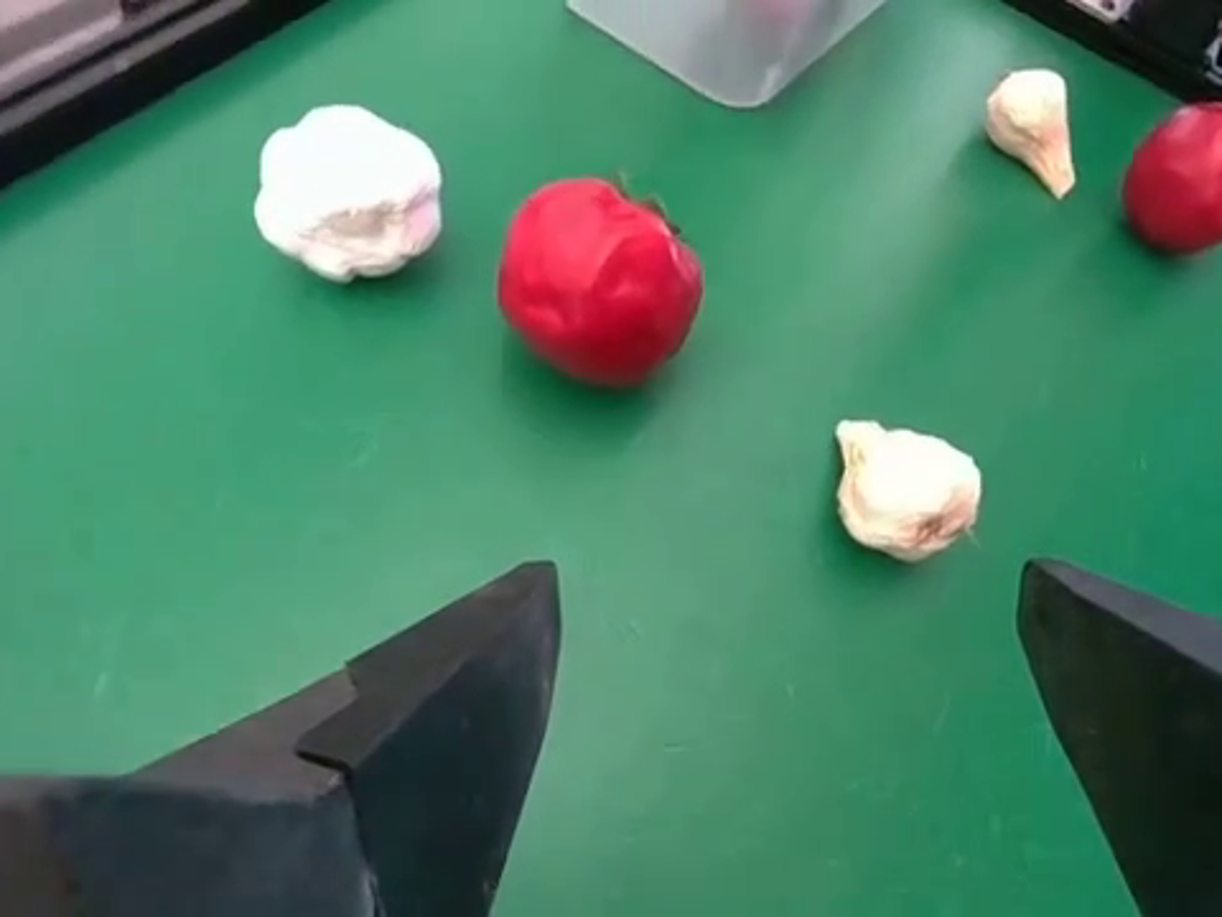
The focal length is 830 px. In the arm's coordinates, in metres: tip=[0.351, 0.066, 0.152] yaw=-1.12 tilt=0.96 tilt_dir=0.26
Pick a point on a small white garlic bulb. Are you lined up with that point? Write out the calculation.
Small white garlic bulb: at (1029, 136)
Where the gripper would land, going straight down: (602, 826)
Offset right in the image ≈ 0.188 m
Offset up in the image ≈ 0.333 m
Image right, in the arm's axes = (cos(yaw), sin(yaw)) = (cos(-1.12), sin(-1.12)) = (0.436, -0.900)
Image up, in the arm's axes = (-sin(yaw), cos(yaw)) = (0.900, 0.436)
Move = offset right × image right + offset up × image up = 0.188 × (0.436, -0.900) + 0.333 × (0.900, 0.436) = (0.382, -0.024) m
Goal = tip + move = (0.351, 0.066) + (0.382, -0.024) = (0.733, 0.042) m
Length of the move = √(0.382² + (-0.024)²) = 0.383 m
Lined up (within 0.02 m)? 0.383 ≥ 0.02, so no
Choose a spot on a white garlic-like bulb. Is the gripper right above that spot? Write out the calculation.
White garlic-like bulb: at (344, 207)
Where the gripper would land, going straight down: (602, 826)
Offset right in the image ≈ -0.108 m
Offset up in the image ≈ 0.177 m
Image right, in the arm's axes = (cos(yaw), sin(yaw)) = (cos(-1.12), sin(-1.12)) = (0.436, -0.900)
Image up, in the arm's axes = (-sin(yaw), cos(yaw)) = (0.900, 0.436)
Move = offset right × image right + offset up × image up = -0.108 × (0.436, -0.900) + 0.177 × (0.900, 0.436) = (0.112, 0.174) m
Goal = tip + move = (0.351, 0.066) + (0.112, 0.174) = (0.463, 0.240) m
Length of the move = √(0.112² + 0.174²) = 0.207 m
Lined up (within 0.02 m)? 0.207 ≥ 0.02, so no
